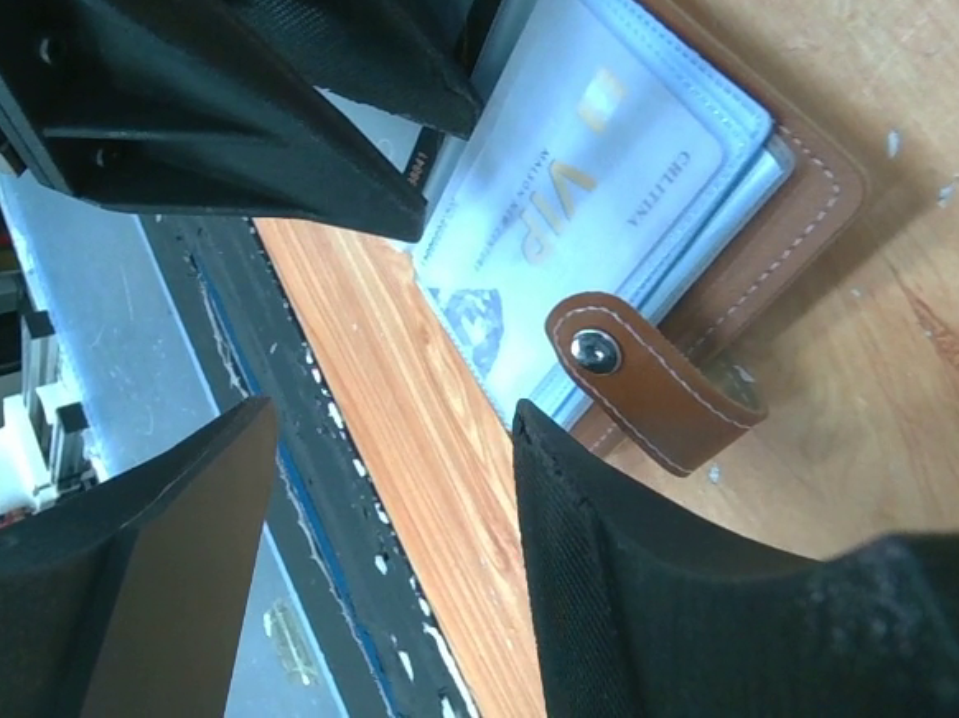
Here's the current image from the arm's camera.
### Gust hitting the brown wallet on its outward-facing side: would it move left or right in the photo?
Left

### If the gripper swept sideways toward the brown wallet, which of its sides, left or right, would the gripper reach first, as seen from the camera?
Left

